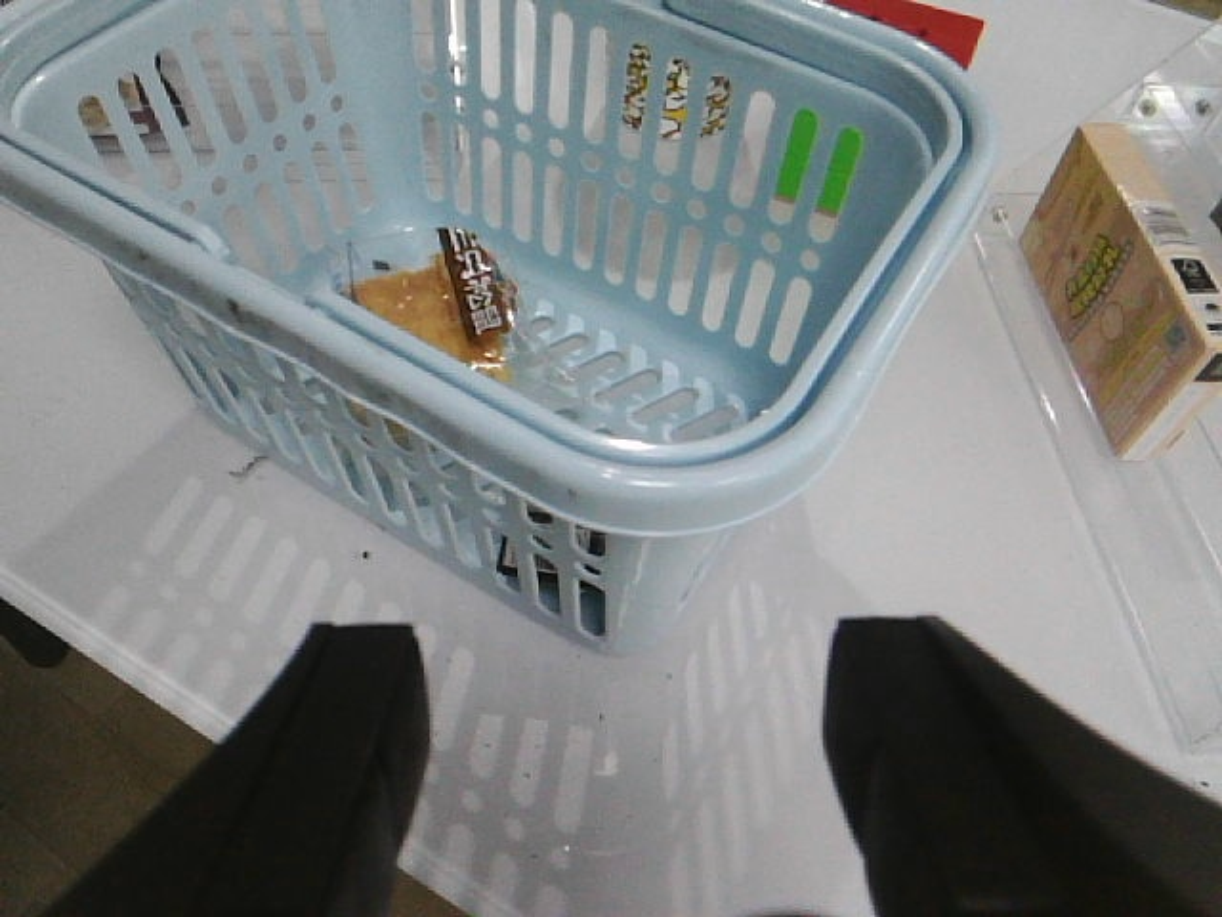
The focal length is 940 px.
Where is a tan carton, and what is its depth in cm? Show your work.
Position in the image: (1121, 272)
Edge pixels: (1056, 322), (1201, 249)
Size in the image = √((1201 - 1056)² + (322 - 249)²) = 162 px
True size ≈ 8.2 cm
Distance = focal length × true size / size in the image = 940 × 8.2 / 162 = 47.6 cm
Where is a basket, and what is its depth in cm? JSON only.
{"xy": [722, 191], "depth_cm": 41.1}
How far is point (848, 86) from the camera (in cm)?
35.2
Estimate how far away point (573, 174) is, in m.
0.450
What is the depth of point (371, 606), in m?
0.404
